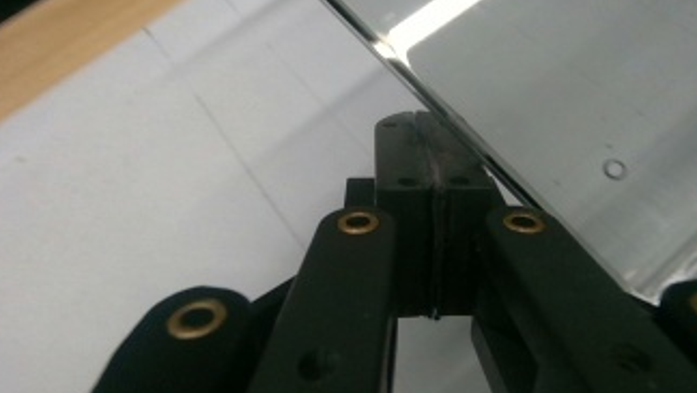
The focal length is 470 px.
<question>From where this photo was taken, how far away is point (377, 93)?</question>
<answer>~143 millimeters</answer>
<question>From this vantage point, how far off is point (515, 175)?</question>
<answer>~119 millimeters</answer>
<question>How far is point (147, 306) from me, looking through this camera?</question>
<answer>~132 millimeters</answer>
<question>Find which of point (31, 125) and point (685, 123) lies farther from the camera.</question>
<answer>point (31, 125)</answer>
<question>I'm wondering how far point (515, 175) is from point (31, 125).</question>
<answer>~171 millimeters</answer>
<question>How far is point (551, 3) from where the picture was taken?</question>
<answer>~140 millimeters</answer>
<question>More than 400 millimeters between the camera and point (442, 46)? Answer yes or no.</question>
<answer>no</answer>
